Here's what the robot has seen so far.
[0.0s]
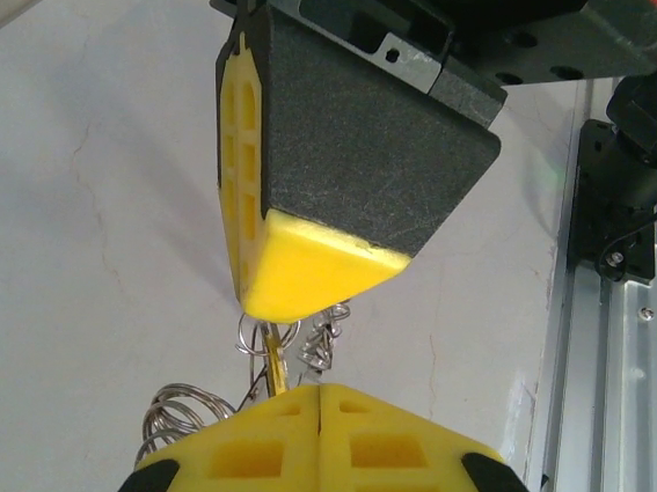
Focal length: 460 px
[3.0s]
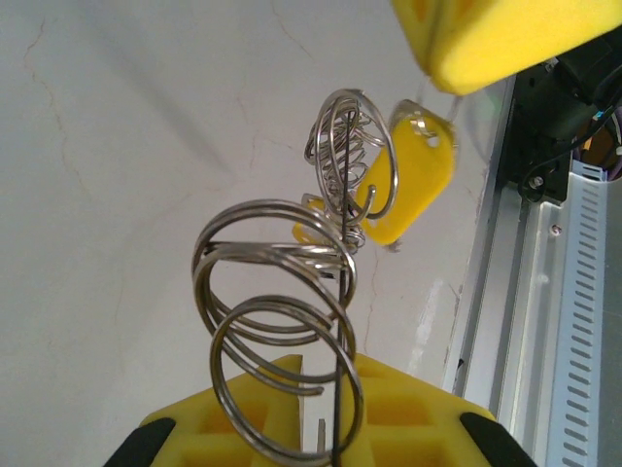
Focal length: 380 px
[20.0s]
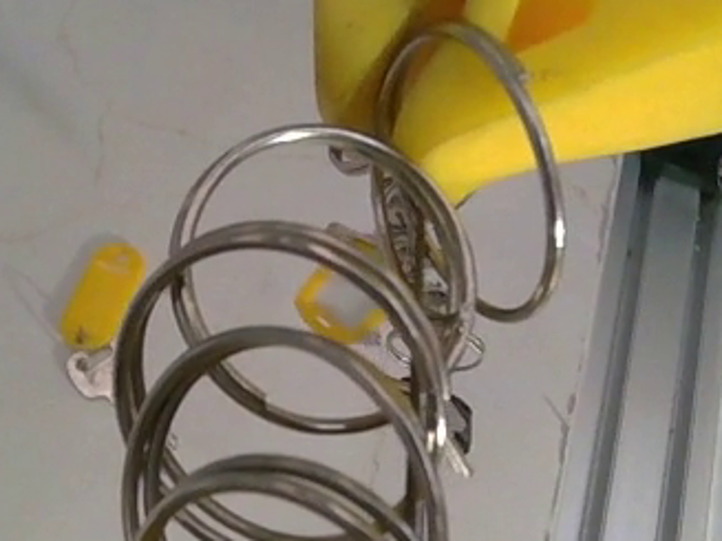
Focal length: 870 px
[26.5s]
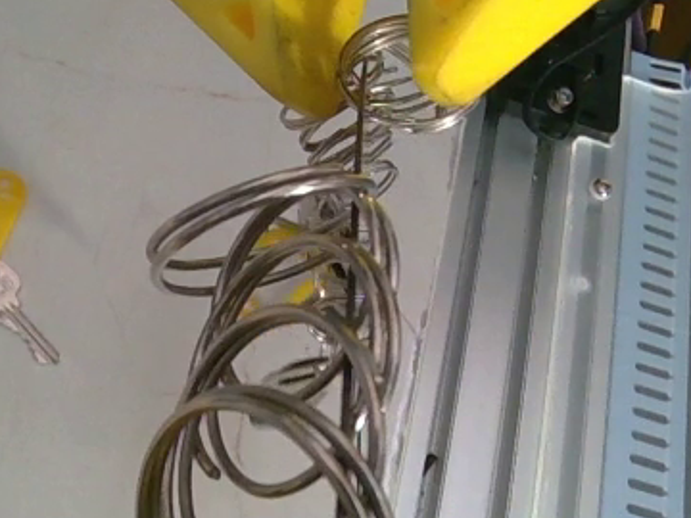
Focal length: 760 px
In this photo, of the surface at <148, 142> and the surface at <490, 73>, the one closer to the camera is the surface at <490, 73>.
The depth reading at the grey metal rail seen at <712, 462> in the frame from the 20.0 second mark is 13.5 in.
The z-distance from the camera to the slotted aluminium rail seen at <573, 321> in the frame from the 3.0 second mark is 13.2 in.
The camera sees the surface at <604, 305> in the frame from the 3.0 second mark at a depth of 13.6 in.
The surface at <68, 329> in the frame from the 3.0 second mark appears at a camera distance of 10.9 in.
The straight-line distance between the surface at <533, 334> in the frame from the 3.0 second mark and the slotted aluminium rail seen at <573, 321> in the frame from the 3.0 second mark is 1.7 in.
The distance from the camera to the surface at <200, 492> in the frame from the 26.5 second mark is 11.1 in.
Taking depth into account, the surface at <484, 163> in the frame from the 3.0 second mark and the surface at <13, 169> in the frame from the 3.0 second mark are 17.3 in apart.
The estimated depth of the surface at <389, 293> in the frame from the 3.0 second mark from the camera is 12.7 in.
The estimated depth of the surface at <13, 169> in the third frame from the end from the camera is 12.7 in.
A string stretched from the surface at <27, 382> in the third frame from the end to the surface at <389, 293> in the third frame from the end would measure 10.7 in.
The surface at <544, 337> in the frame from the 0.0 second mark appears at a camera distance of 14.6 in.
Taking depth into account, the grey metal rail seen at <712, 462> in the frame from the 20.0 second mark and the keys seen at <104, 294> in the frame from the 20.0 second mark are 9.9 in apart.
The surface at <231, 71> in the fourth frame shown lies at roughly 14.4 in from the camera.
